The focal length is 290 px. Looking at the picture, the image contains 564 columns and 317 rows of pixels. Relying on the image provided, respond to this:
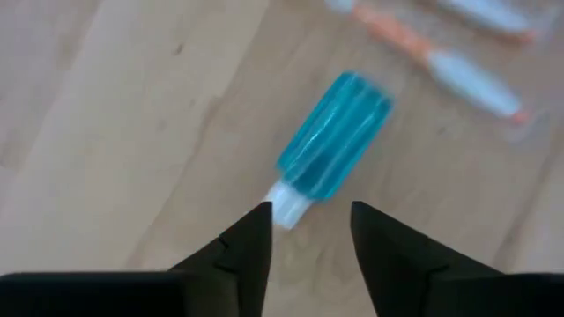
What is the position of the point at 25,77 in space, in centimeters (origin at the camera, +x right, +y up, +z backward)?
(-15.7, 5.1, -17.1)

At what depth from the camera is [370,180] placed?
169 mm

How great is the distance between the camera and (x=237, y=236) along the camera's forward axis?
0.245 feet

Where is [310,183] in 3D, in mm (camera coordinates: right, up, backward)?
(14, -11, -148)

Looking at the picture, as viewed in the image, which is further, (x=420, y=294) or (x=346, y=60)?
(x=346, y=60)

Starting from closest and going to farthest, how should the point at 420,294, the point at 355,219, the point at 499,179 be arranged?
the point at 420,294 < the point at 355,219 < the point at 499,179

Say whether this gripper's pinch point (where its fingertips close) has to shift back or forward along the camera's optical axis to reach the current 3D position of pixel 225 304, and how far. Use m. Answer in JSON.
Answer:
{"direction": "back", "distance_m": 0.058}

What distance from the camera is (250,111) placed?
17.0cm

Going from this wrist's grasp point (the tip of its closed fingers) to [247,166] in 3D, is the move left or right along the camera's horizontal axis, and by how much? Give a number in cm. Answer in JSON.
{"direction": "left", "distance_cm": 3.2}

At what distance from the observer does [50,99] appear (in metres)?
0.171

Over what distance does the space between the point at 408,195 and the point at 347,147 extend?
5.2 cm

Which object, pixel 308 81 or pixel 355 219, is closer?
pixel 355 219

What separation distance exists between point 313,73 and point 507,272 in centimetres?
16.6

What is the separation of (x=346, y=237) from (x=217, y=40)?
14.1 centimetres

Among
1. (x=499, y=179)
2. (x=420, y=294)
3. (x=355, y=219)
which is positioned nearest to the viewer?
(x=420, y=294)

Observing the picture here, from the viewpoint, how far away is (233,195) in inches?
6.71

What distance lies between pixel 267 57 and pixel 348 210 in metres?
0.103

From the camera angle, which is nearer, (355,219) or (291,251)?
(355,219)

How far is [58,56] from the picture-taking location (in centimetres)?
17.1

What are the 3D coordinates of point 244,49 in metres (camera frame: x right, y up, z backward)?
(-0.024, 0.067, -0.170)

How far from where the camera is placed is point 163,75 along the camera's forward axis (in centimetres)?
17.1

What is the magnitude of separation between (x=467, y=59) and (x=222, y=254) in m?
0.180

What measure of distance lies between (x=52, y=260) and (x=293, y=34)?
0.653 feet

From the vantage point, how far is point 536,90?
0.168 m

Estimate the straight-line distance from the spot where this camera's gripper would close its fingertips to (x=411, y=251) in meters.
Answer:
0.047

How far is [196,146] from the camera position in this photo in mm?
171

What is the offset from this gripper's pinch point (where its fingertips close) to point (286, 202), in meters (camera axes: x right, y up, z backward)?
(-0.009, -0.003, -0.040)
